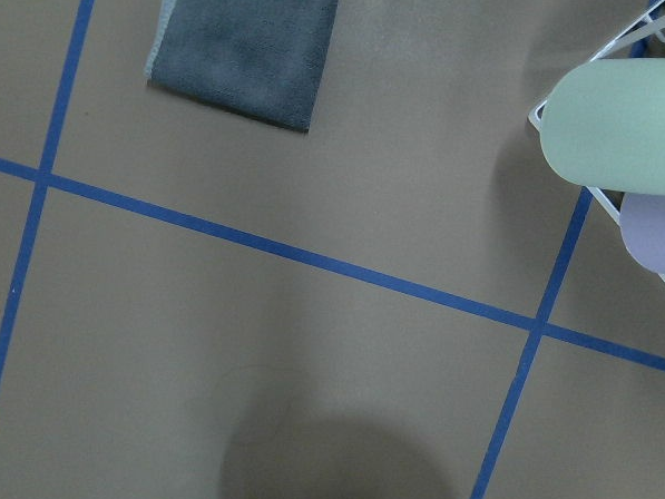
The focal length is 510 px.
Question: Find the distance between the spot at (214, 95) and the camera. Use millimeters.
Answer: 375 mm

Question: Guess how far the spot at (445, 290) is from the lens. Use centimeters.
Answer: 39.8 cm

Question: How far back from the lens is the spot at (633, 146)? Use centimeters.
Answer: 25.4 cm

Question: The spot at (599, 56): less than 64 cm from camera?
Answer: yep

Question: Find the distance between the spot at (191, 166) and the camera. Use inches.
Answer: 15.4 in

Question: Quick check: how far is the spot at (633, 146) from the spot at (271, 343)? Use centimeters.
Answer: 27.8 cm

